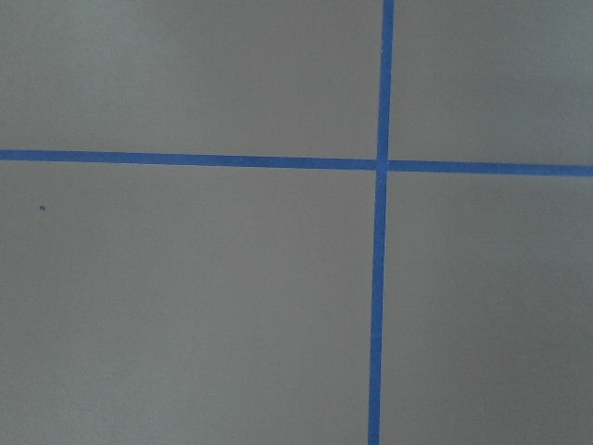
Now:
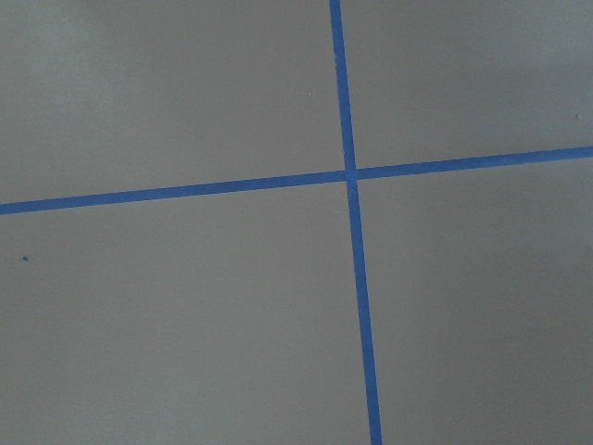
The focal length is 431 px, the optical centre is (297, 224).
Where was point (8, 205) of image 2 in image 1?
[32, 152]
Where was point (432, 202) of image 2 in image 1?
[460, 203]
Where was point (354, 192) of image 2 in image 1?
[382, 183]
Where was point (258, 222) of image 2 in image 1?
[282, 201]
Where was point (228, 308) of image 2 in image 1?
[240, 283]
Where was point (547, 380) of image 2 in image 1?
[551, 396]
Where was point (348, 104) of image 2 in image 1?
[388, 93]
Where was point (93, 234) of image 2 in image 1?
[113, 191]
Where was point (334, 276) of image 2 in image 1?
[351, 265]
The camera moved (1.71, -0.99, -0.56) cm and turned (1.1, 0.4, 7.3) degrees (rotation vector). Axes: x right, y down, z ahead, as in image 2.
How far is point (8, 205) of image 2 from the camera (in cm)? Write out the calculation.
In image 1: (32, 152)
Lens distortion: small
Corrected for the turn = (32, 152) rotated by (-1.1, -0.4, -7.3) degrees = (22, 195)
Parallax in x = 22 - 8 = 14 px
Pixels from centre = 22 - 297 = -275 px
Depth = (focal length · move right - pixels from centre · move ahead) / parallax = (431 · 1.71 - (-275) · (-0.56)) / 14 = (737.01 - 154) / 14 = 583.01 / 14 = 41.6 cm
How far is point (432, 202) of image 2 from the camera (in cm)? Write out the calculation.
In image 1: (460, 203)
Lens distortion: small
Corrected for the turn = (460, 203) rotated by (-1.1, -0.4, -7.3) degrees = (453, 191)
Parallax in x = 453 - 432 = 21 px
Pixels from centre = 453 - 297 = 156 px
Depth = (focal length · move right - pixels from centre · move ahead) / parallax = (431 · 1.71 - 156 · (-0.56)) / 21 = (737.01 - (-87.36)) / 21 = 824.37 / 21 = 39.3 cm
